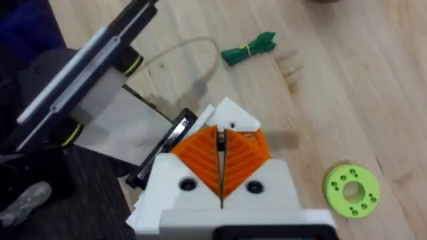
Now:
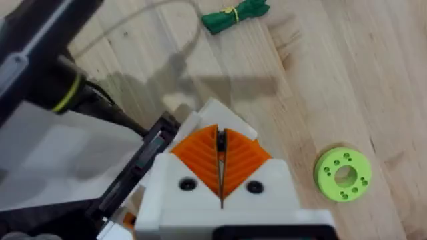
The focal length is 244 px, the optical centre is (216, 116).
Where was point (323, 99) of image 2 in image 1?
[327, 120]
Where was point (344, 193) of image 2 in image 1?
[354, 209]
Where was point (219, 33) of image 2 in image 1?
[235, 65]
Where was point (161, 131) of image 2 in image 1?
[185, 118]
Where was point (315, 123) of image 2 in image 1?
[321, 141]
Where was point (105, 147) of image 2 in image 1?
[146, 121]
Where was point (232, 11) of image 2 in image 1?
[245, 47]
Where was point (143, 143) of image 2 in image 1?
[171, 126]
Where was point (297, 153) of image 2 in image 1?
[306, 169]
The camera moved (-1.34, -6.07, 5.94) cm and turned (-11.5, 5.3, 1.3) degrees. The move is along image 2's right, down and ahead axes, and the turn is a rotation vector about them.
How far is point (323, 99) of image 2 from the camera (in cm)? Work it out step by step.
Same point in image 1: (327, 120)
Lens distortion: small
With the camera's turn undone = (327, 120) rotated by (11.5, -5.3, -1.3) degrees = (302, 69)
Shift in y = 69 - 99 = -30 px
Pixels from centre = 69 - 116 = -47 px
Depth = (focal length * move down - pixels from centre * move ahead) / shift = (244 * (-6.07) - (-47) * 5.94) / (-30) = (-1481.08 - (-279.18)) / (-30) = -1201.9 / (-30) = 40.1 cm
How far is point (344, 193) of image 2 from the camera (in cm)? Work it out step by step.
Same point in image 1: (354, 209)
Lens distortion: small
With the camera's turn undone = (354, 209) rotated by (11.5, -5.3, -1.3) degrees = (321, 151)
Shift in y = 151 - 193 = -42 px
Pixels from centre = 151 - 116 = 35 px
Depth = (focal length * move down - pixels from centre * move ahead) / shift = (244 * (-6.07) - 35 * 5.94) / (-42) = (-1481.08 - 207.9) / (-42) = -1688.98 / (-42) = 40.2 cm
